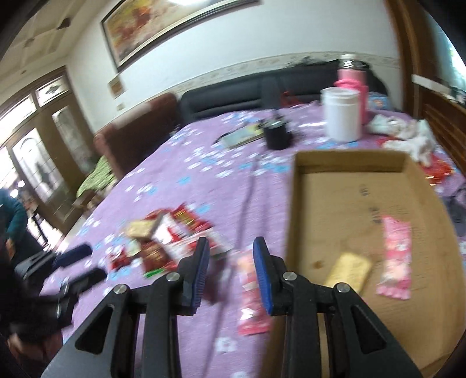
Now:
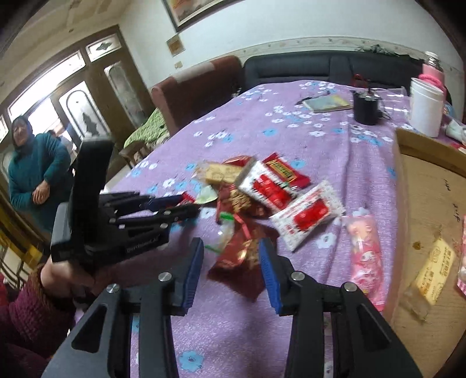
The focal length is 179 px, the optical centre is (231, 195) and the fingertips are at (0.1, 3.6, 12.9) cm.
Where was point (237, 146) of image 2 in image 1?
[159, 198]
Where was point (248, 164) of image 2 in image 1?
[159, 218]
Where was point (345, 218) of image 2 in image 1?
[238, 253]
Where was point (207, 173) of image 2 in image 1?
[130, 230]
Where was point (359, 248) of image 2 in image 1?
[244, 279]
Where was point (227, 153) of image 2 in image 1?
[150, 206]
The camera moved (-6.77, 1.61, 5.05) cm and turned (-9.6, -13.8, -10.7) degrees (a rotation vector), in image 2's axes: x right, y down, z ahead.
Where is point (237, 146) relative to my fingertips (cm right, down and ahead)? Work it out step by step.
Same point in image 1: (159, 198)
Lens distortion: too large to triangulate
Depth ≈ 32.0 cm
Right of the camera ≈ 1.1 cm
Down from the camera ≈ -9.0 cm
From the fingertips = (right, down, depth) − fingertips = (1.1, -9.0, 32.0) − (0.1, 3.6, 12.9) = (1.0, -12.6, 19.1) cm
Between the fingers? no
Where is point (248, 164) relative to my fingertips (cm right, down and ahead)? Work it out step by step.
Same point in image 1: (159, 218)
Lens distortion: too large to triangulate
Depth ≈ 19.3 cm
Right of the camera = (x − centre x) × depth / focal length = (248 − 231) × 19.3 / 179 = 1.8 cm
Down from the camera = (y − centre y) × depth / focal length = (164 − 195) × 19.3 / 179 = -3.3 cm
From the fingertips = (right, down, depth) − fingertips = (1.8, -3.3, 19.3) − (0.1, 3.6, 12.9) = (1.7, -6.9, 6.4) cm
Between the fingers? no
